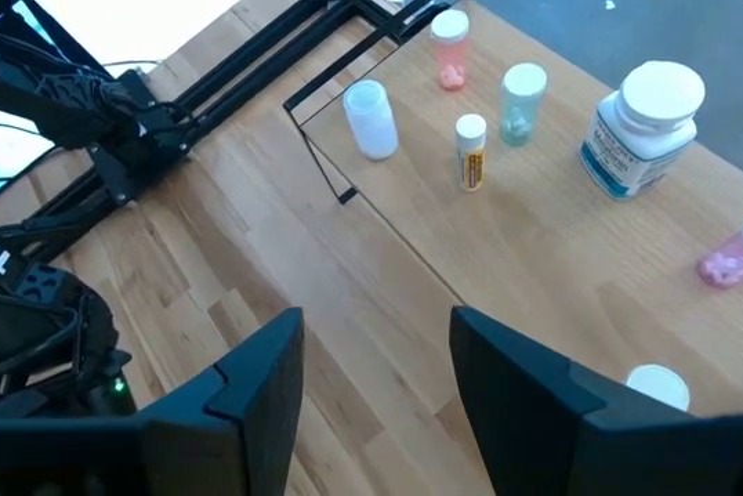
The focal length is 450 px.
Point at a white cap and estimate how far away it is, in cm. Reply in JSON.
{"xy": [450, 24], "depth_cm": 32.4}
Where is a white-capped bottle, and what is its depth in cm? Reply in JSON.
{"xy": [644, 130], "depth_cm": 25.0}
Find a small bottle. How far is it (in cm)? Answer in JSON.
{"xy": [473, 123], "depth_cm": 27.8}
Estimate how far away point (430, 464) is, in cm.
41.3
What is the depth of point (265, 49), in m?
0.652
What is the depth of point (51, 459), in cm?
3.5
